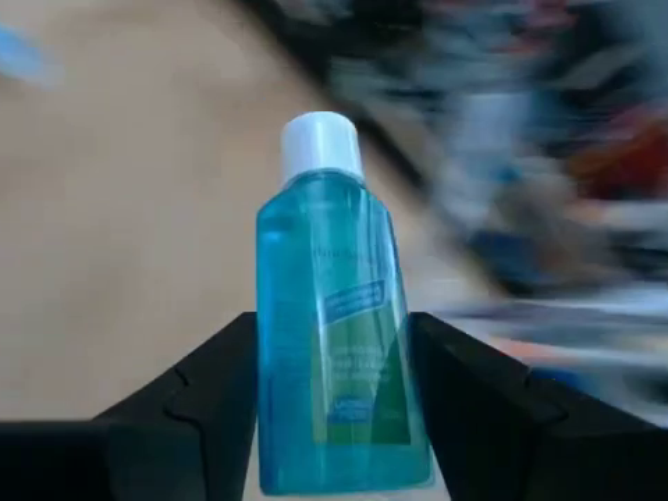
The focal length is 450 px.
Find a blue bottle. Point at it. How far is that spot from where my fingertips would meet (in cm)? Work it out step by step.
Where the fingertips would meet: pixel (333, 329), depth ≈ 10.9 cm
Blue bottle: pixel (322, 397), depth ≈ 8.8 cm
Ahead = object depth − fingertip depth = 8.8 − 10.9 = -2.1 cm
Right of the fingertips ≈ -0.4 cm
Down from the fingertips ≈ 1.0 cm
Straight-line distance = √(ahead² + right² + down²) = √((-2.1)² + (-0.4)² + 1.0²) = 2.4 cm
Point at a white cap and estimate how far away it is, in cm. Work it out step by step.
Position in the image: (322, 148)
Edge pixels: (281, 148), (358, 145)
Apparent span = √((358 − 281)² + (148 − 145)²) = 77 px
True span ≈ 2.1 cm
Depth = focal length × true span ÷ apparent span = 450 × 2.1 ÷ 77 = 12.3 cm
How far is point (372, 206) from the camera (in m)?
0.108
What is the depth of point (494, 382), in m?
0.069
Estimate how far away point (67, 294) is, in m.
0.188
